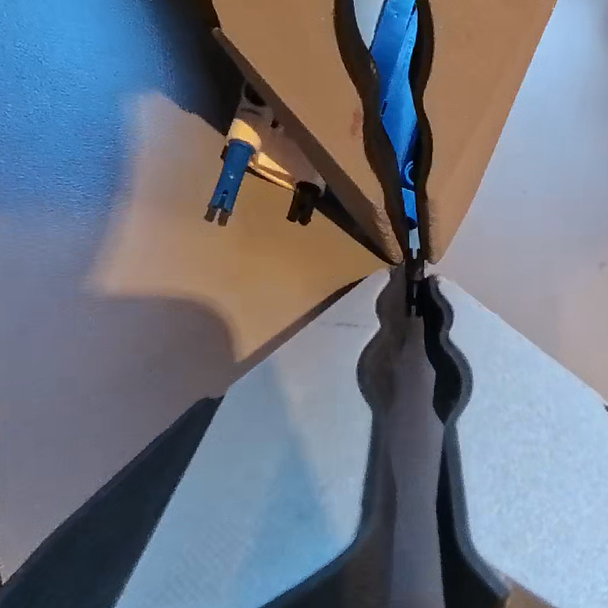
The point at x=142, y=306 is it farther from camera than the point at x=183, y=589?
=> yes
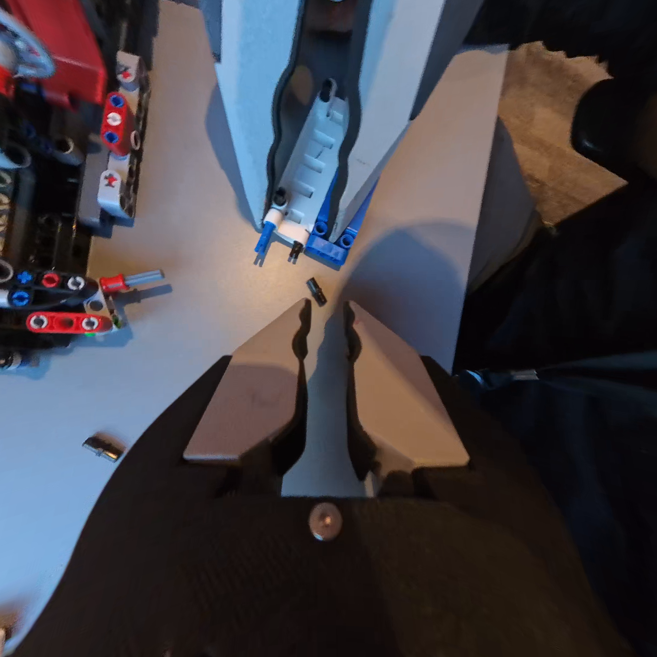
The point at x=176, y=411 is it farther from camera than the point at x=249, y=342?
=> no
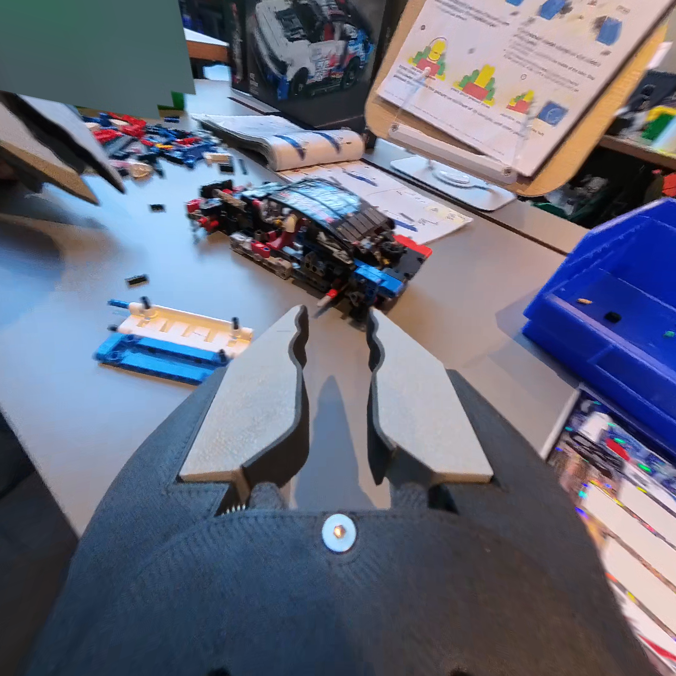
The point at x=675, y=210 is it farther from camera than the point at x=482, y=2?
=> no
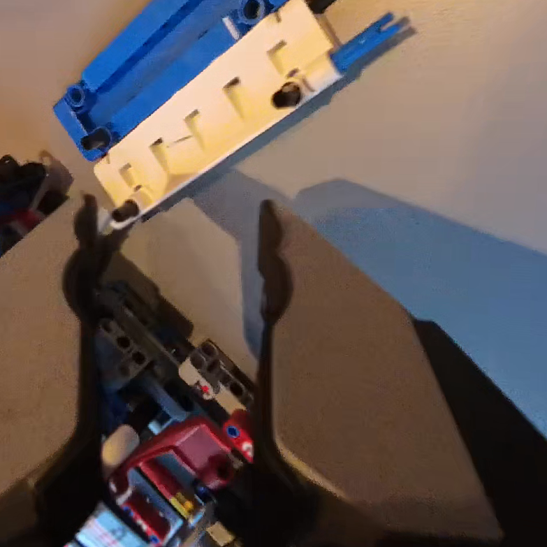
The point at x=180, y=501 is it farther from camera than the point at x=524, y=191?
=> yes
